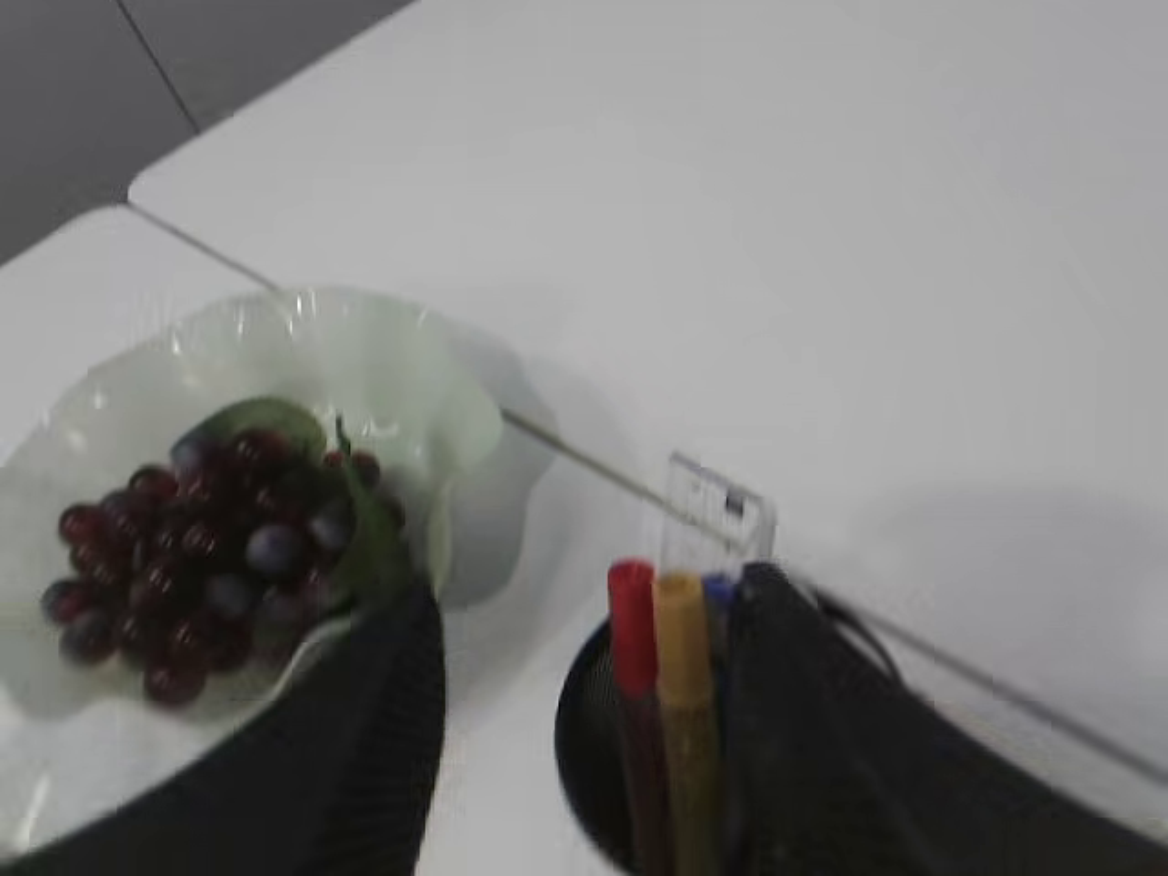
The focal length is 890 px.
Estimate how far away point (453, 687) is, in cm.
34.1
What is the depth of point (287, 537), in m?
0.303
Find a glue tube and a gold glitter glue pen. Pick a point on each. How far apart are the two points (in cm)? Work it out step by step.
Glue tube: pixel (630, 579), depth ≈ 21.3 cm
Gold glitter glue pen: pixel (679, 597), depth ≈ 19.6 cm
Gap in the image plane ≈ 1.0 cm
Depth gap = 21.3 − 19.6 = 1.7 cm
Straight-line distance = √(gap in the image plane² + depth gap²) = √(1.0² + 1.7²) = 2.0 cm
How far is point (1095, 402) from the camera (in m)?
0.364
